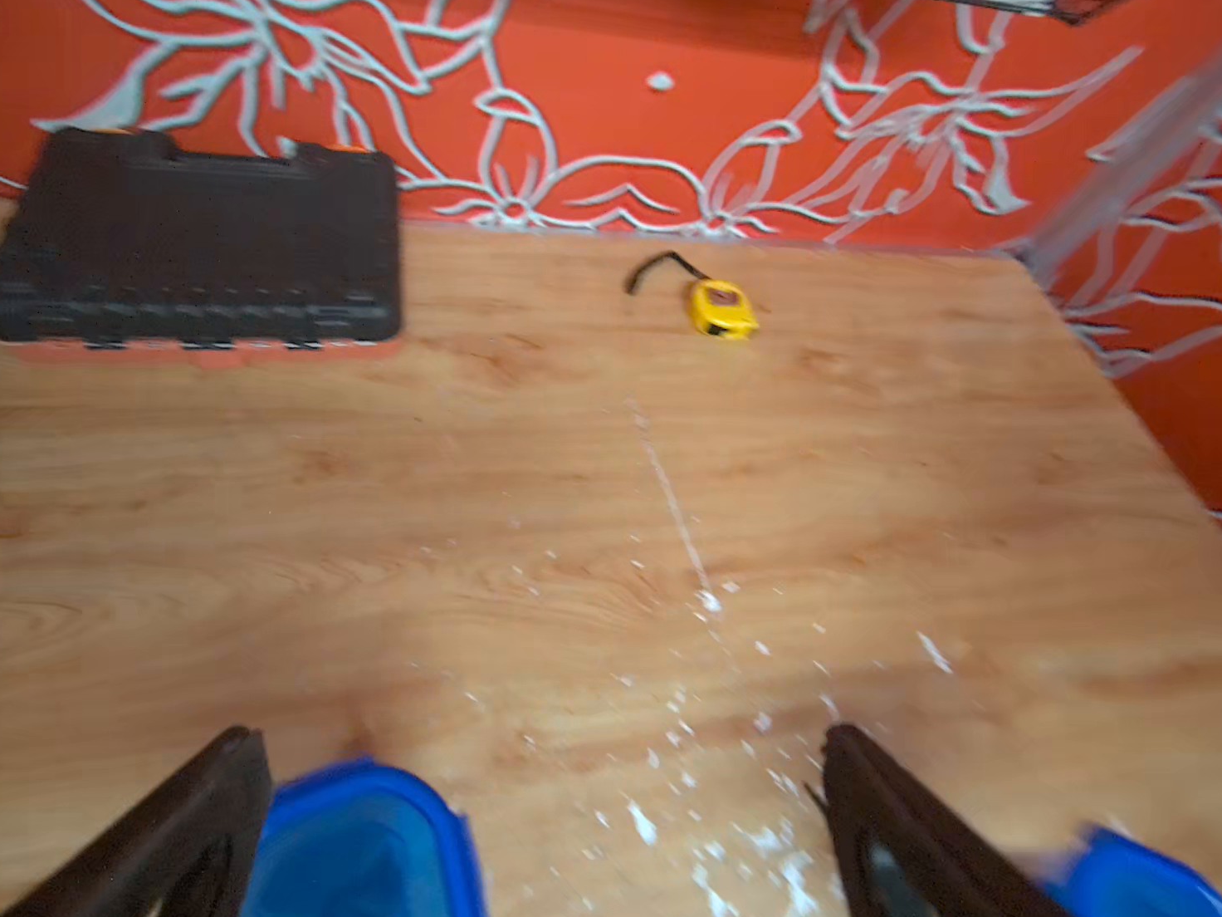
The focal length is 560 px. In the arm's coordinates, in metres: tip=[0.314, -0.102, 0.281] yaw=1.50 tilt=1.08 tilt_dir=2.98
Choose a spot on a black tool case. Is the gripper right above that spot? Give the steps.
Black tool case: pixel (194, 250)
Where the gripper would land: (460, 818)
Offset right in the picture ~ -0.222 m
Offset up in the picture ~ 0.322 m
Picture right, in the arm's axes = (cos(yaw), sin(yaw)) = (cos(1.50), sin(1.50)) = (0.071, 0.997)
Picture up, in the arm's axes = (-sin(yaw), cos(yaw)) = (-0.997, 0.071)
Move = offset right * picture right + offset up * picture up = -0.222 * (0.071, 0.997) + 0.322 * (-0.997, 0.071) = (-0.337, -0.198) m
New position = tip + move = (0.314, -0.102) + (-0.337, -0.198) = (-0.023, -0.300) m
Distance to move = sqrt((-0.337)**2 + (-0.198)**2) = 0.391 m
Lined up (within 0.02 m)? 0.391 >= 0.02, so no
